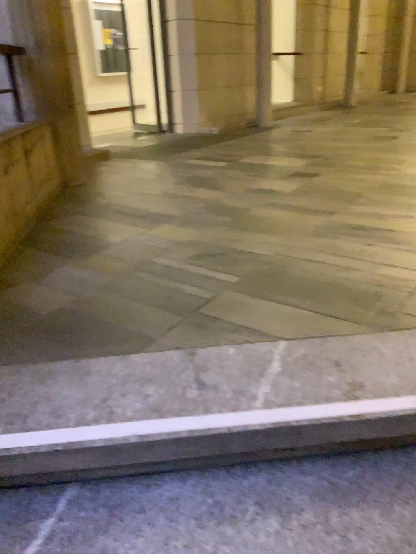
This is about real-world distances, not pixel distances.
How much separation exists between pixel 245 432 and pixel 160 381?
29cm

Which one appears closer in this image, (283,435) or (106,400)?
(283,435)

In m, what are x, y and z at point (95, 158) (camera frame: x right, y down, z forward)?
(-1.02, -1.03, 4.23)

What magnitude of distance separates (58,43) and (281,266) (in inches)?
93.8

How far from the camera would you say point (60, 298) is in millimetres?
1757

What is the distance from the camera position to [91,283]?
1872 millimetres

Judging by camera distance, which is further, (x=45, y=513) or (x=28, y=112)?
(x=28, y=112)

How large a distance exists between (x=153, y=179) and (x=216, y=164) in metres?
0.70

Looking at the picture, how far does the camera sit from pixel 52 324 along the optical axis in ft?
5.18

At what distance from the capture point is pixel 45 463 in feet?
3.58

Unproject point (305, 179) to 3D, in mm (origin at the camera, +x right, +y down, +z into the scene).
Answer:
(710, -660, 3350)

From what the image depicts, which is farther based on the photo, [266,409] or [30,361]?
[30,361]

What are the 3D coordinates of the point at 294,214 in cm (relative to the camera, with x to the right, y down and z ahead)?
(49, -32, 261)

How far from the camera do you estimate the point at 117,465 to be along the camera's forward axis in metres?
1.12

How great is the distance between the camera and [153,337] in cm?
148

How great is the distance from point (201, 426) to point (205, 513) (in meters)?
0.19

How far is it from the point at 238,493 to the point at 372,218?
179cm

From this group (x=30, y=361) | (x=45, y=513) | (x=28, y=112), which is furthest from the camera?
(x=28, y=112)

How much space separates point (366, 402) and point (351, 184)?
7.63 ft

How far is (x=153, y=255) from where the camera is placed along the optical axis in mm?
2119

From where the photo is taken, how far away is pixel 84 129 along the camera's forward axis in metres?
4.45

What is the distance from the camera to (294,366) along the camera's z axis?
1.31 m

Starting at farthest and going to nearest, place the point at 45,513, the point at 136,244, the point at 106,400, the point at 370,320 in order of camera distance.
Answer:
the point at 136,244 > the point at 370,320 > the point at 106,400 > the point at 45,513
